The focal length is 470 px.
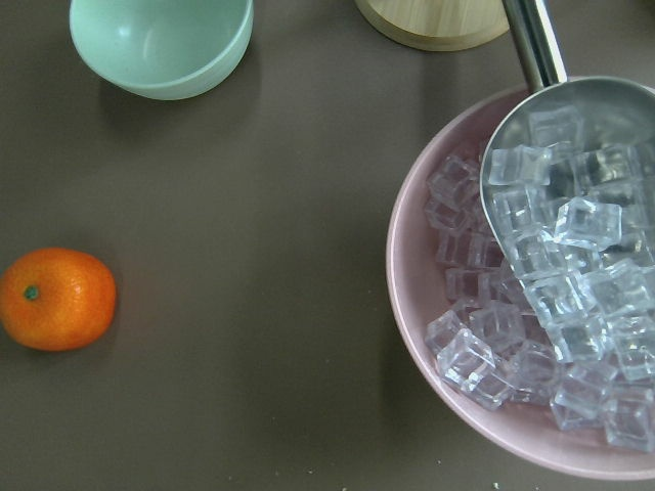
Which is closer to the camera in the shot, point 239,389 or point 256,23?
point 239,389

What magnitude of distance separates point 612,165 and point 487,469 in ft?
0.663

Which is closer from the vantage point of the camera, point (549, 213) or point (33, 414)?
point (549, 213)

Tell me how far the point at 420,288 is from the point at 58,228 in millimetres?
284

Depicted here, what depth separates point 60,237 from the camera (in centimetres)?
37.1

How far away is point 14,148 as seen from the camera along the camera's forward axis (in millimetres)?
391

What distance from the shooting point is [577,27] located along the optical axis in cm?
35.9

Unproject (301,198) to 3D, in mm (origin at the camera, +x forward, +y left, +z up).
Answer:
(356, 21, 34)

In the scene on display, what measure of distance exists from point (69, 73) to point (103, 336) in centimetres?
22.5

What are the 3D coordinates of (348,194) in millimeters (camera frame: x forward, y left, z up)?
(353, -15, 37)

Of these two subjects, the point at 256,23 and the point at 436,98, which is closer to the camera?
the point at 436,98

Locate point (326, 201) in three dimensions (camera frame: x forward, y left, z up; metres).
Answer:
(0.354, 0.001, 0.032)

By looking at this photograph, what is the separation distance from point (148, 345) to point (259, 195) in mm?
137

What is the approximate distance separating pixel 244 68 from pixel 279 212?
125mm

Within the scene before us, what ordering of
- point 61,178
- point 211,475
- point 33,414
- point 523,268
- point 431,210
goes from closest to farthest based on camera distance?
point 523,268, point 431,210, point 211,475, point 33,414, point 61,178

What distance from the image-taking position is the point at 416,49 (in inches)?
14.55

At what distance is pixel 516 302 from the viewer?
10.62 inches

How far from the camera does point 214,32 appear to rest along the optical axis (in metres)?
0.383

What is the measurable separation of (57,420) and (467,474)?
290mm

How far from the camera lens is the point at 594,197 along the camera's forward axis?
245 millimetres

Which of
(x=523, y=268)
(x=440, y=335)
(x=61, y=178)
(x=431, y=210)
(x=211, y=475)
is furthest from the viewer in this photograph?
(x=61, y=178)

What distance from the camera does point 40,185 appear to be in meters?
0.382

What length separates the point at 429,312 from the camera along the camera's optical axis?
0.971 feet
